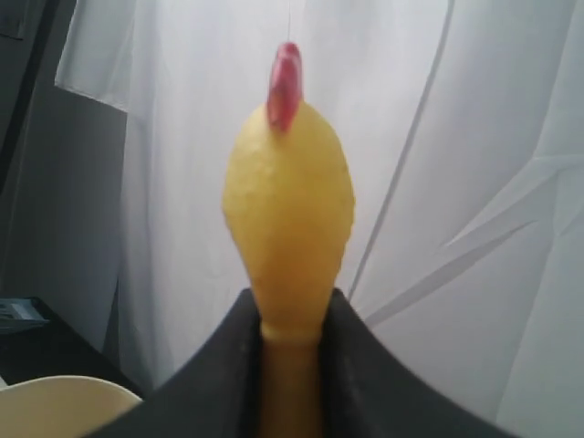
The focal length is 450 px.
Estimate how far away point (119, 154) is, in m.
0.918
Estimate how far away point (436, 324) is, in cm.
37.5
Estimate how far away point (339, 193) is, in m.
0.091
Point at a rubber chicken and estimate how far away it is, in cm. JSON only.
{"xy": [288, 198], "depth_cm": 8.4}
